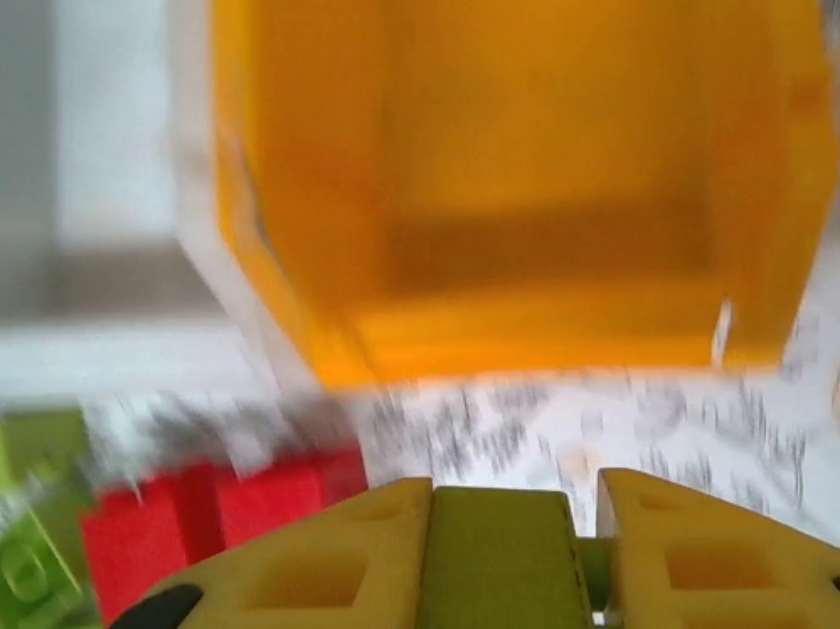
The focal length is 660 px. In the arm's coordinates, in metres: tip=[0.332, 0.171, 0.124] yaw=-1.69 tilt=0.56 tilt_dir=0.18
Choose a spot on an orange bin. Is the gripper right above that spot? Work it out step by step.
Orange bin: at (517, 105)
Going straight down, the gripper lands at: (513, 505)
Gap right in the image: about -0.014 m
Gap up in the image: about 0.092 m
Image right, in the arm's axes = (cos(yaw), sin(yaw)) = (cos(-1.69), sin(-1.69)) = (-0.119, -0.993)
Image up, in the arm's axes = (-sin(yaw), cos(yaw)) = (0.993, -0.119)
Move = gap right * image right + gap up * image up = -0.014 * (-0.119, -0.993) + 0.092 * (0.993, -0.119) = (0.093, 0.003) m
New position = tip + move = (0.332, 0.171) + (0.093, 0.003) = (0.425, 0.174) m
Distance to move = sqrt(0.093^2 + 0.003^2) = 0.093 m
Lined up (within 0.02 m)? 0.093 >= 0.02, so no
